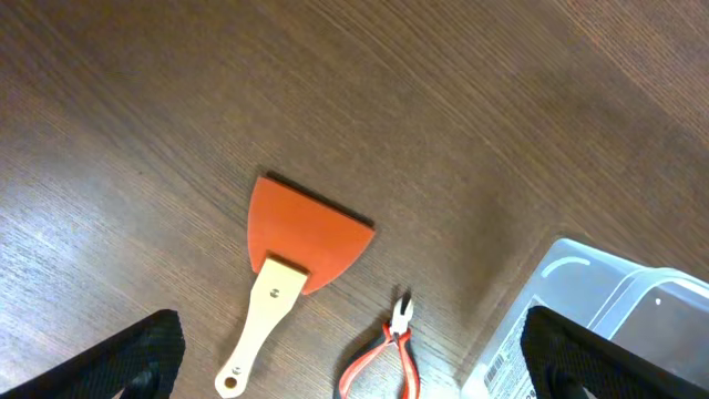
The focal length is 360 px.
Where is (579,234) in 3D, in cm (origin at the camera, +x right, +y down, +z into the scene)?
(17.9, 2.7, 28.5)

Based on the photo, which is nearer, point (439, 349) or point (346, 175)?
point (346, 175)

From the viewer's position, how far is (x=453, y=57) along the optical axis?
25.9cm

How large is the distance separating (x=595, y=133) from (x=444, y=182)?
0.391 feet

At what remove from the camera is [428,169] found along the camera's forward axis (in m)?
0.274

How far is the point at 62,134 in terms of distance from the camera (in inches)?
10.60

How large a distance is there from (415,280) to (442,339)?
5.8 cm

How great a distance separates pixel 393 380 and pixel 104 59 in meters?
0.340

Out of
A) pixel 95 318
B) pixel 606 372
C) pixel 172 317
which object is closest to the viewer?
pixel 606 372

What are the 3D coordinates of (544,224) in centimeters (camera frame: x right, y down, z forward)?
(14.9, 1.9, 28.3)

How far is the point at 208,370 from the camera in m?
0.307

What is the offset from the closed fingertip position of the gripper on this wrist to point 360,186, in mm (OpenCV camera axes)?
(5, -44, 182)

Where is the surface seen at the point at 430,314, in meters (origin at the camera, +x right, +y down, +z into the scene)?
(0.062, 0.094, 0.297)

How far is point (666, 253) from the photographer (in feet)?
0.945

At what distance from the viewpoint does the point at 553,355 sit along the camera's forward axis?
82mm

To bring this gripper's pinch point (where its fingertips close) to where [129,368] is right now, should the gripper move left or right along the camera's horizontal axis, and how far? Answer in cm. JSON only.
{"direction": "left", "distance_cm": 4.6}

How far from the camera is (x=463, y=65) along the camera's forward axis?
261 mm

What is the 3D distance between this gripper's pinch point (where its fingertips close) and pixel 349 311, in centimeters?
20.9

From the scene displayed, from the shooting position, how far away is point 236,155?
27.2 centimetres

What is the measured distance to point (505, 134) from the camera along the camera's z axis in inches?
10.62

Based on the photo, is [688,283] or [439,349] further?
[439,349]

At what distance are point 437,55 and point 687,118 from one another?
0.643 ft

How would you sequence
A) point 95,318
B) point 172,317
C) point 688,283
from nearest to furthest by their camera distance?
point 172,317 → point 688,283 → point 95,318

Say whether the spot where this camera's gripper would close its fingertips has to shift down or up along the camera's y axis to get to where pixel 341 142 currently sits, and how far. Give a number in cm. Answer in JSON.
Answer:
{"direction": "up", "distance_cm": 7.7}

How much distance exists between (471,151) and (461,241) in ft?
0.232

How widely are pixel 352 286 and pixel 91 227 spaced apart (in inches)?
8.39
